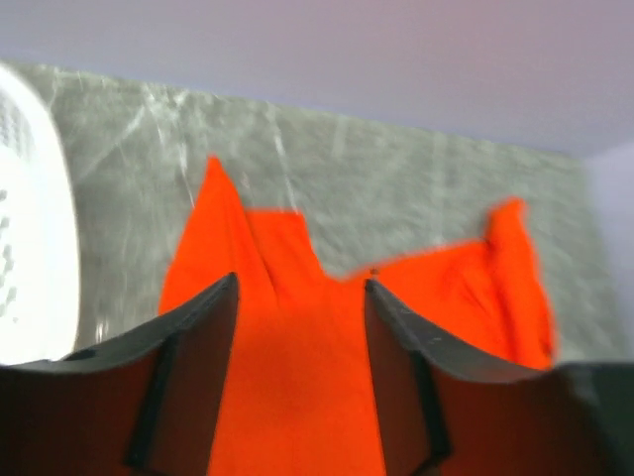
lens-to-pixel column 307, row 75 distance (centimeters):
38
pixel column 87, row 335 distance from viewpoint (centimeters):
29
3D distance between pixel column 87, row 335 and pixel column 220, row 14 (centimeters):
27
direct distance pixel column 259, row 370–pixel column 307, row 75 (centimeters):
28
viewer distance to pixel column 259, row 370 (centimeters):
34
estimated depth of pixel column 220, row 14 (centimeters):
30
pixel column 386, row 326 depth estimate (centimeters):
10
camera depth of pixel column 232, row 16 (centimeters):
30
